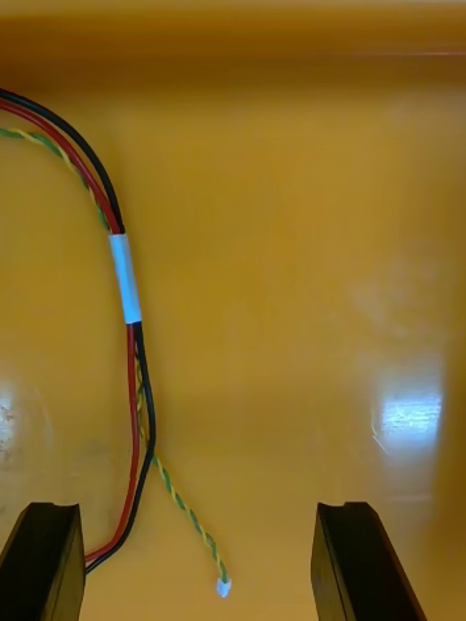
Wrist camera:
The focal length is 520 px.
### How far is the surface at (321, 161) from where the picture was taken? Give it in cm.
Roughly 13 centimeters

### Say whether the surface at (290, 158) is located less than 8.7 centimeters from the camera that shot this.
Nope

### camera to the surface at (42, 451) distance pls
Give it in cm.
Roughly 16 centimeters

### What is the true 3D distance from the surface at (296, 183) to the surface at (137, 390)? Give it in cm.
Roughly 7 centimeters

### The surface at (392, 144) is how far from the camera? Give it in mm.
Roughly 125 millimeters

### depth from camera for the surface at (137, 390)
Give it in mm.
Roughly 150 millimeters

